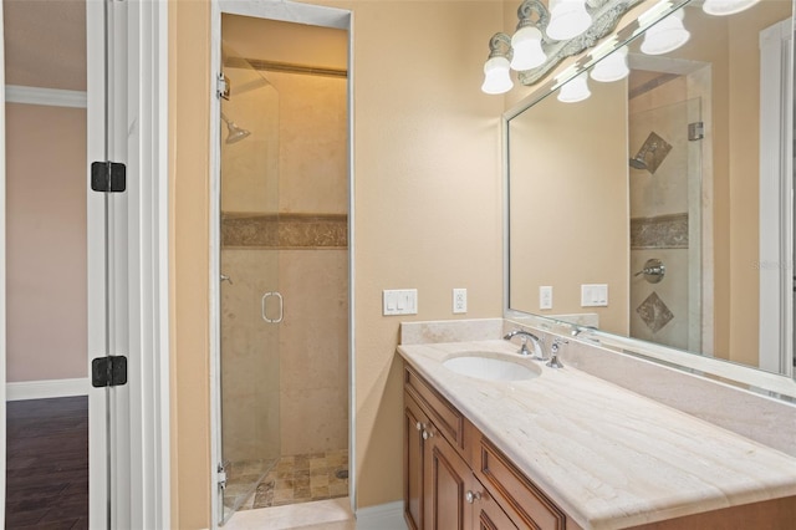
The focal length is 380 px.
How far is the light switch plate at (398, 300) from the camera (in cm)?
186.9
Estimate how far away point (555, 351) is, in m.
1.512
